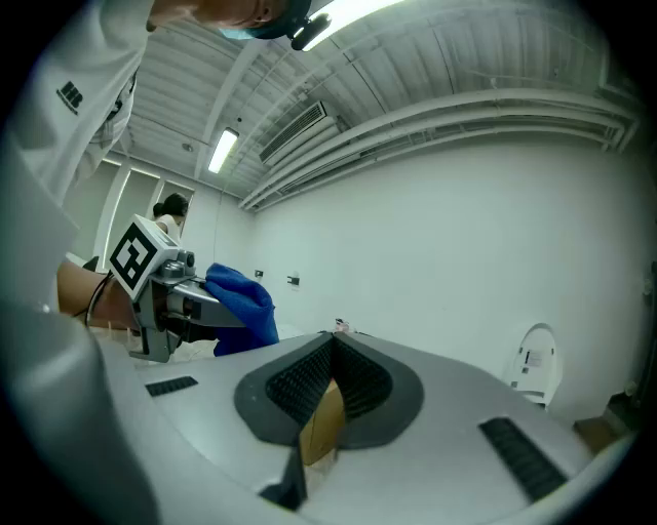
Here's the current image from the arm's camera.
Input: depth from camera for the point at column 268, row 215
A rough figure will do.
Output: Approximately 332 centimeters.
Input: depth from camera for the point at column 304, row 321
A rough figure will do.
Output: Approximately 192 centimeters.
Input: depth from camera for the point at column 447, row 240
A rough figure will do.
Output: Approximately 107 centimeters.
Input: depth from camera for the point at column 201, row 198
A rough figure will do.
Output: Approximately 299 centimeters.
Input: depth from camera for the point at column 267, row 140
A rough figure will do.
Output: Approximately 191 centimeters.
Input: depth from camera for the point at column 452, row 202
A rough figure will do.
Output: Approximately 107 centimeters.
